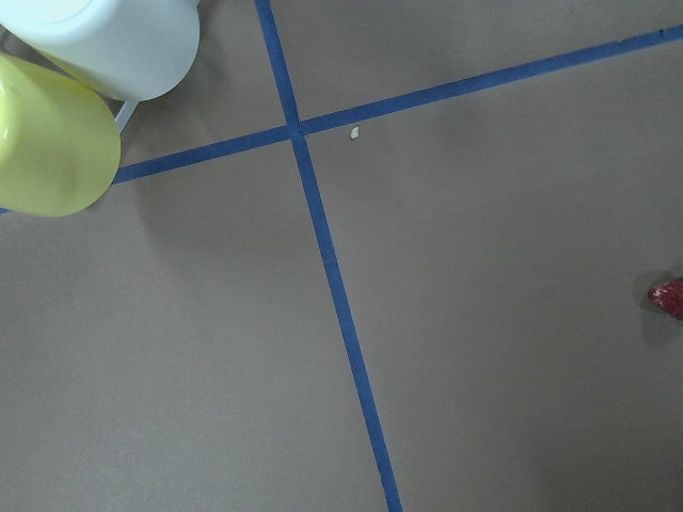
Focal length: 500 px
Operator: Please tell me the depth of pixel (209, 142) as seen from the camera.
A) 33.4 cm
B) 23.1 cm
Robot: A
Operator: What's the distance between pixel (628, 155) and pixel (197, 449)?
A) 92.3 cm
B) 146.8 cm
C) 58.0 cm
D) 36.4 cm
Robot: D
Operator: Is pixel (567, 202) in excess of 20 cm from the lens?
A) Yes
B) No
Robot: A
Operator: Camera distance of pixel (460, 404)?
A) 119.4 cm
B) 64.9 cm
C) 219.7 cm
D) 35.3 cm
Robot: D
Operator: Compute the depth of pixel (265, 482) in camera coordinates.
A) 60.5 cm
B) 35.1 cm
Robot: B
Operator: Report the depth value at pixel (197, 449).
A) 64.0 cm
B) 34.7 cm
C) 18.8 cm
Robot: B
